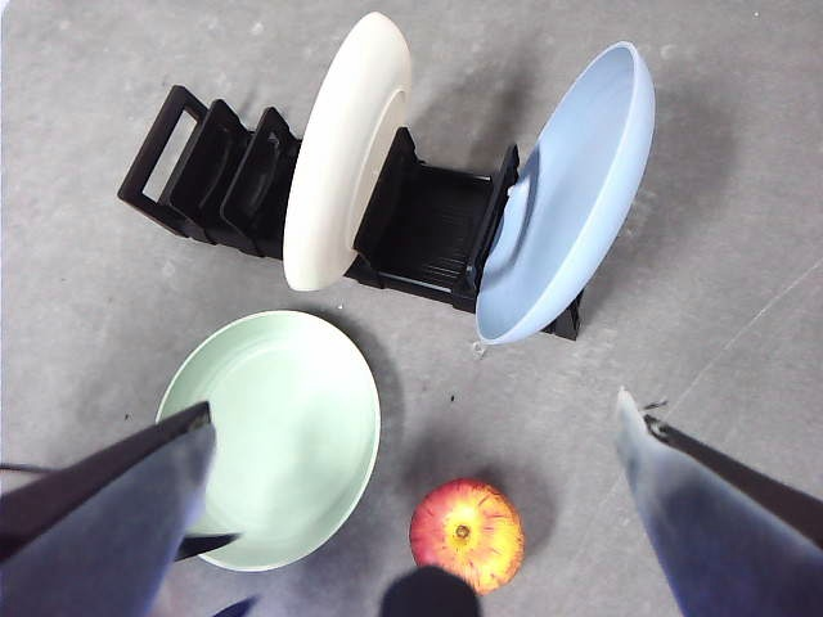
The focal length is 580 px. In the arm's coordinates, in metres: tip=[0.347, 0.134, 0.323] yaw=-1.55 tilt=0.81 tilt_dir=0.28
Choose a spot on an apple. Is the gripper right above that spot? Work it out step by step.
Apple: at (468, 535)
Spot straight below the gripper: (529, 512)
Gap right in the image ≈ -0.033 m
Gap up in the image ≈ -0.017 m
Image right, in the arm's axes = (cos(yaw), sin(yaw)) = (cos(-1.55), sin(-1.55)) = (0.021, -1.000)
Image up, in the arm's axes = (-sin(yaw), cos(yaw)) = (1.000, 0.021)
Move = gap right · image right + gap up · image up = -0.033 · (0.021, -1.000) + (-0.017) · (1.000, 0.021) = (-0.018, 0.033) m
Goal = tip + move = (0.347, 0.134) + (-0.018, 0.033) = (0.329, 0.167) m
Distance to move = √((-0.018)² + 0.033²) = 0.038 m
Lined up (within 0.02 m)? 0.038 ≥ 0.02, so no
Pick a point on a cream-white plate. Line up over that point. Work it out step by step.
Cream-white plate: at (343, 149)
Spot straight below the gripper: (529, 512)
Gap right in the image ≈ -0.079 m
Gap up in the image ≈ 0.185 m
Image right, in the arm's axes = (cos(yaw), sin(yaw)) = (cos(-1.55), sin(-1.55)) = (0.021, -1.000)
Image up, in the arm's axes = (-sin(yaw), cos(yaw)) = (1.000, 0.021)
Move = gap right · image right + gap up · image up = -0.079 · (0.021, -1.000) + 0.185 · (1.000, 0.021) = (0.183, 0.083) m
Goal = tip + move = (0.347, 0.134) + (0.183, 0.083) = (0.530, 0.217) m
Distance to move = √(0.183² + 0.083²) = 0.201 m
Lined up already (within 0.02 m)? 0.201 ≥ 0.02, so no
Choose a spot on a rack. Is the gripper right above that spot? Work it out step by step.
Rack: at (206, 174)
Spot straight below the gripper: (529, 512)
Gap right in the image ≈ -0.252 m
Gap up in the image ≈ 0.271 m
Image right, in the arm's axes = (cos(yaw), sin(yaw)) = (cos(-1.55), sin(-1.55)) = (0.021, -1.000)
Image up, in the arm's axes = (-sin(yaw), cos(yaw)) = (1.000, 0.021)
Move = gap right · image right + gap up · image up = -0.252 · (0.021, -1.000) + 0.271 · (1.000, 0.021) = (0.266, 0.258) m
Goal = tip + move = (0.347, 0.134) + (0.266, 0.258) = (0.613, 0.392) m
Distance to move = √(0.266² + 0.258²) = 0.371 m
Lined up (within 0.02 m)? 0.371 ≥ 0.02, so no
